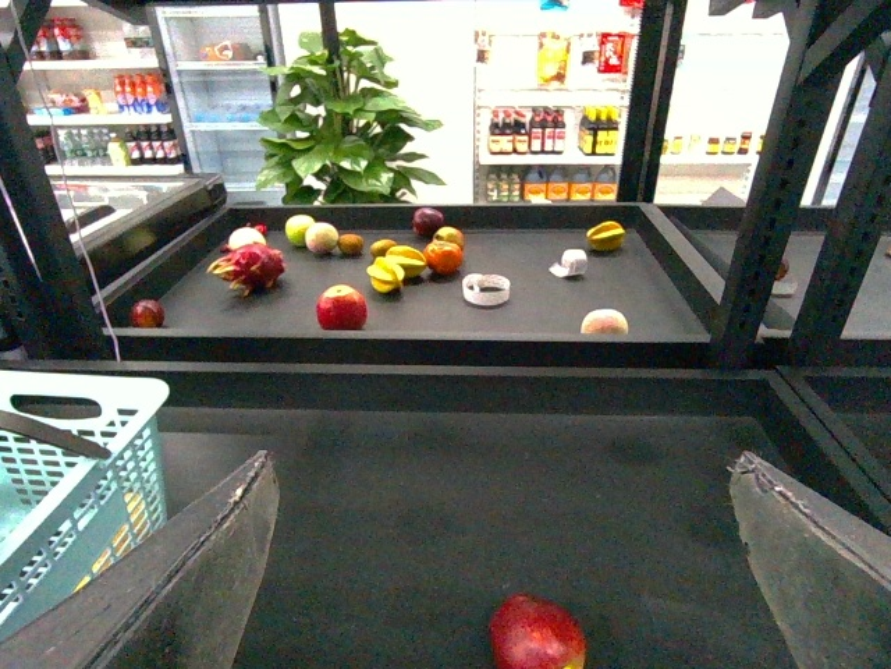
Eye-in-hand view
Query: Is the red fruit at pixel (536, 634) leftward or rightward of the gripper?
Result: right
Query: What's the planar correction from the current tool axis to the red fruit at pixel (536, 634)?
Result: 6.9 centimetres right, then 38.5 centimetres down
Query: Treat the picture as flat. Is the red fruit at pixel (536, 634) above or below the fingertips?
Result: below
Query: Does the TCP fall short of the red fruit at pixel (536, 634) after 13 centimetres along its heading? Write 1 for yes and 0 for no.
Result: 1
